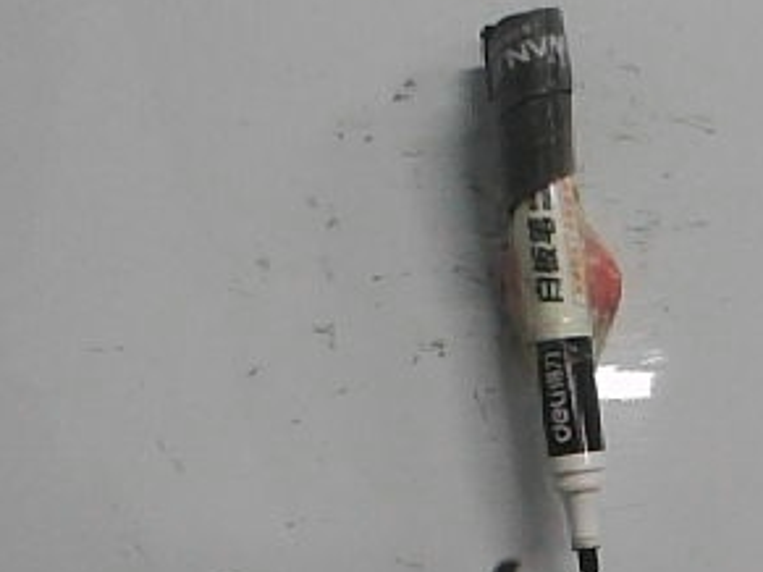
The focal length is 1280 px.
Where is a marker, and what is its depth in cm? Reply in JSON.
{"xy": [528, 74], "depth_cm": 31.3}
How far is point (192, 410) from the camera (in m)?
0.344
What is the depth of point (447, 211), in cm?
34.5
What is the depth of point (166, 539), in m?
0.342
